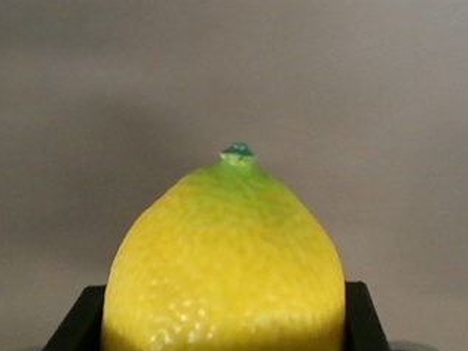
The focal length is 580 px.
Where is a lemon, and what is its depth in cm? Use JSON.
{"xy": [225, 295], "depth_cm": 11.4}
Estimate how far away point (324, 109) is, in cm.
27.1
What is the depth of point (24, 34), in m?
0.28
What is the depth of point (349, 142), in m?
0.27
